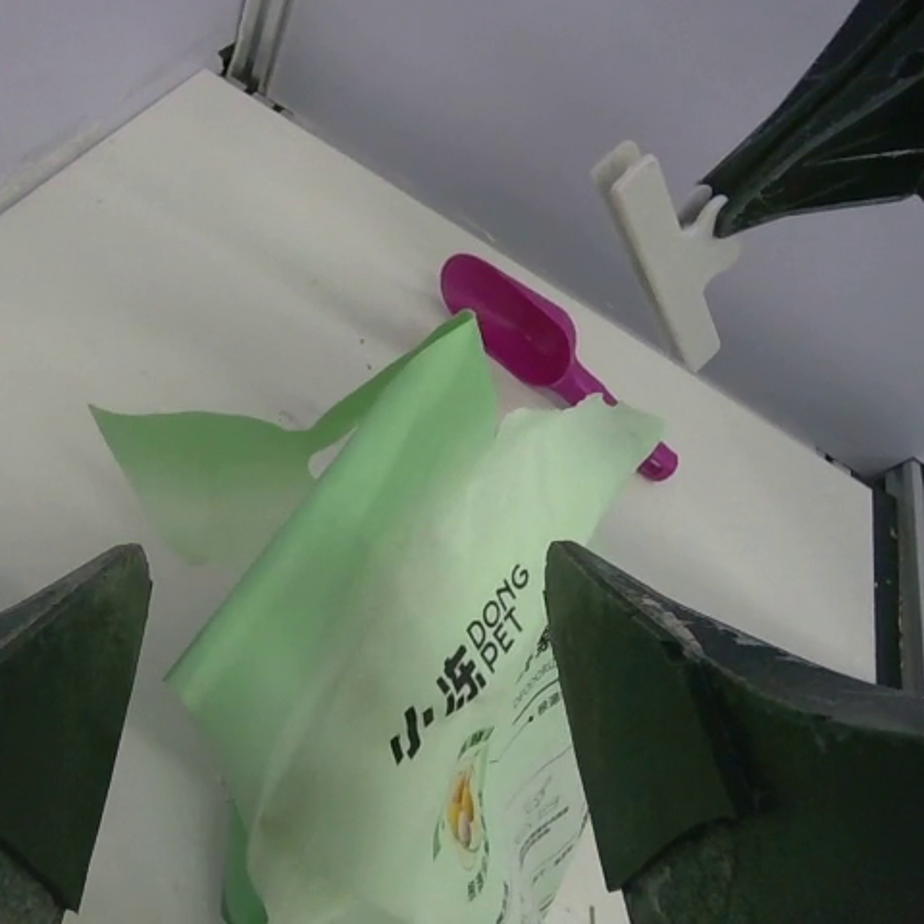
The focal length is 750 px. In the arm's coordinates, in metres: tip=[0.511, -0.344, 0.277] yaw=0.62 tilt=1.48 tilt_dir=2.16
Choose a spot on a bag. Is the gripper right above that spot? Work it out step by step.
Bag: pixel (370, 688)
Spot straight below the gripper: (330, 575)
Error right in the picture ≈ 0.016 m
Error up in the picture ≈ -0.016 m
Picture right, in the arm's axes = (cos(yaw), sin(yaw)) = (cos(0.62), sin(0.62)) = (0.814, 0.581)
Picture up, in the arm's axes = (-sin(yaw), cos(yaw)) = (-0.581, 0.814)
Move = error right · picture right + error up · picture up = 0.016 · (0.814, 0.581) + (-0.016) · (-0.581, 0.814) = (0.022, -0.004) m
Goal = tip + move = (0.511, -0.344) + (0.022, -0.004) = (0.533, -0.348) m
Distance to move = √(0.022² + (-0.004)²) = 0.022 m
Lined up (within 0.02 m)? 0.022 ≥ 0.02, so no
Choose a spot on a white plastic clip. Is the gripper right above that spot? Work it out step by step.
White plastic clip: pixel (678, 255)
Spot straight below the gripper: (330, 575)
Error right in the picture ≈ 0.154 m
Error up in the picture ≈ 0.176 m
Picture right, in the arm's axes = (cos(yaw), sin(yaw)) = (cos(0.62), sin(0.62)) = (0.814, 0.581)
Picture up, in the arm's axes = (-sin(yaw), cos(yaw)) = (-0.581, 0.814)
Move = error right · picture right + error up · picture up = 0.154 · (0.814, 0.581) + 0.176 · (-0.581, 0.814) = (0.023, 0.233) m
Goal = tip + move = (0.511, -0.344) + (0.023, 0.233) = (0.534, -0.111) m
Distance to move = √(0.023² + 0.233²) = 0.234 m
Lined up (within 0.02 m)? 0.234 ≥ 0.02, so no
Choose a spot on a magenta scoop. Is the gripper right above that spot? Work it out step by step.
Magenta scoop: pixel (528, 332)
Spot straight below the gripper: (330, 575)
Error right in the picture ≈ 0.211 m
Error up in the picture ≈ 0.325 m
Picture right, in the arm's axes = (cos(yaw), sin(yaw)) = (cos(0.62), sin(0.62)) = (0.814, 0.581)
Picture up, in the arm's axes = (-sin(yaw), cos(yaw)) = (-0.581, 0.814)
Move = error right · picture right + error up · picture up = 0.211 · (0.814, 0.581) + 0.325 · (-0.581, 0.814) = (-0.017, 0.387) m
Goal = tip + move = (0.511, -0.344) + (-0.017, 0.387) = (0.494, 0.043) m
Distance to move = √((-0.017)² + 0.387²) = 0.387 m
Lined up (within 0.02 m)? 0.387 ≥ 0.02, so no
